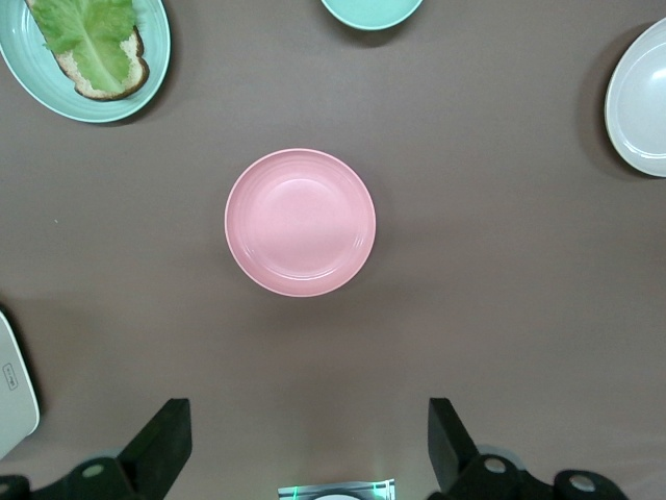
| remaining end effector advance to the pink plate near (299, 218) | 39.2 cm |
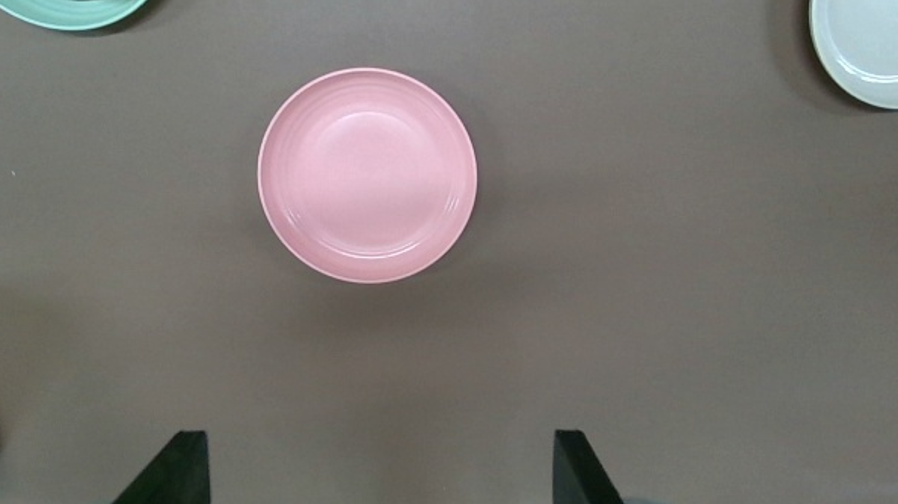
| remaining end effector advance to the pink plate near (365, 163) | 39.1 cm |
